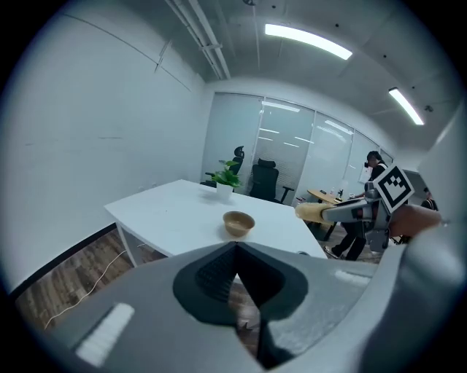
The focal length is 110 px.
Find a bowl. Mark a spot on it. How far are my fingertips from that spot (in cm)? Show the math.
Where the fingertips would meet: pixel (242, 237), depth ≈ 11.0 cm
Bowl: pixel (239, 223), depth ≈ 41.0 cm
Forward = object depth - fingertip depth = 41.0 - 11.0 = 30.0 cm
Right of the fingertips ≈ 1.2 cm
Down from the fingertips ≈ 8.5 cm
Total distance = √(forward² + right² + down²) = √(30.0² + 1.2² + 8.5²) = 31.2 cm
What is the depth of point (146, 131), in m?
1.118
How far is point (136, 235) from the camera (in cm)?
25.1
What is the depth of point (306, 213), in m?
0.223
